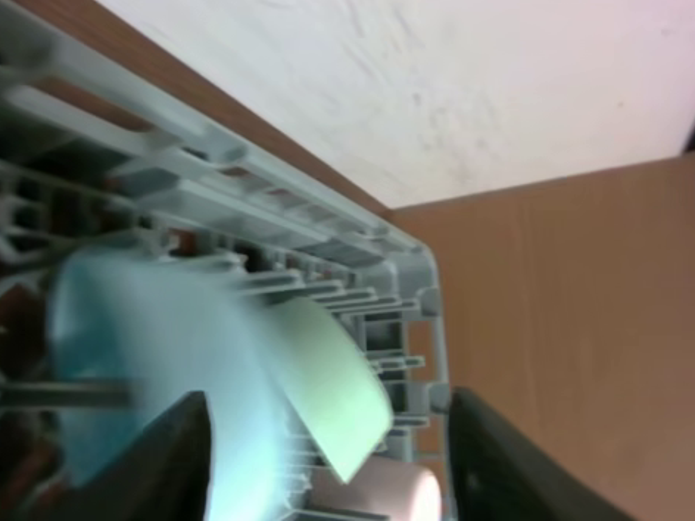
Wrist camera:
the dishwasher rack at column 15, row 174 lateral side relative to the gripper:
left
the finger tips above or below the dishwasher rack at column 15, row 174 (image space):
below
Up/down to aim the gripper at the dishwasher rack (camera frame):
up
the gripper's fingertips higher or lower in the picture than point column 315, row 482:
higher
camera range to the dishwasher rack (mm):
207
